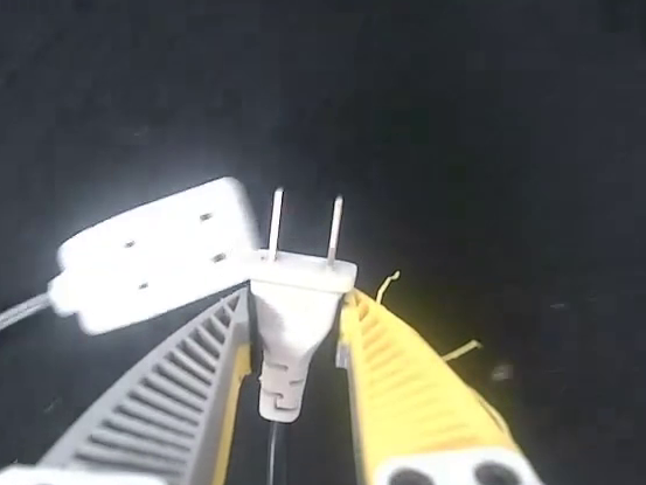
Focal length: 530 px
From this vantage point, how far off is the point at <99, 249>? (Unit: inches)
6.6 in

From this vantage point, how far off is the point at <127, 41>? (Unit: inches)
7.1 in

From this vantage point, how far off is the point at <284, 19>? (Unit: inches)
7.4 in

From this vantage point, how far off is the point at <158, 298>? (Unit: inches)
6.5 in

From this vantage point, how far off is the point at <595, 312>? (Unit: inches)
7.3 in

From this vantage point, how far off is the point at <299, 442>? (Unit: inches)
6.8 in

